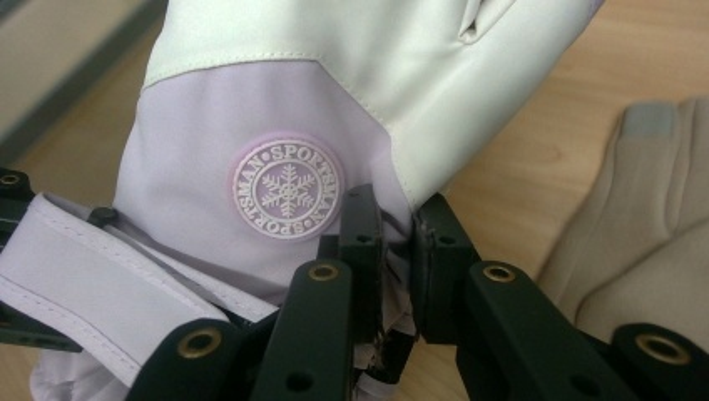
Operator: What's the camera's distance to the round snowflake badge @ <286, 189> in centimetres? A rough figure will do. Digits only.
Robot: 9
